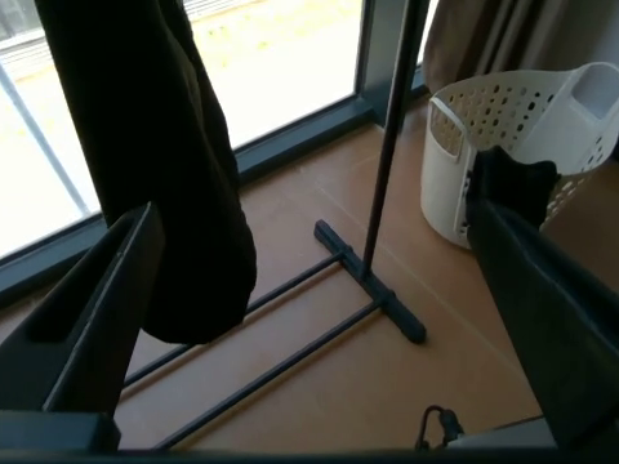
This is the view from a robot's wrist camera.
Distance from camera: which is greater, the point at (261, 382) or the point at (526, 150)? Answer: point at (526, 150)
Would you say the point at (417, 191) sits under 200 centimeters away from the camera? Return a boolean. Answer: True
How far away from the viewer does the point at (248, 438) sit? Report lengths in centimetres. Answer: 85.2
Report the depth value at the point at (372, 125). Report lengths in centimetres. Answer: 147.6
